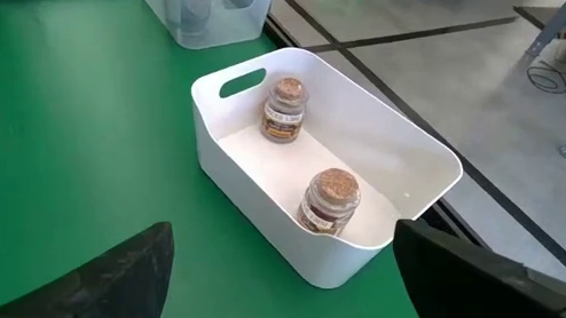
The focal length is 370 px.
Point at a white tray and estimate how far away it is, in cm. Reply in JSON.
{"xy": [358, 137], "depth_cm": 35.1}
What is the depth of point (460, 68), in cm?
230.6
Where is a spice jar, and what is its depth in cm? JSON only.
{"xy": [330, 201], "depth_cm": 27.6}
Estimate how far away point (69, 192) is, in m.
0.316
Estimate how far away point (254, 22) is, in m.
0.494
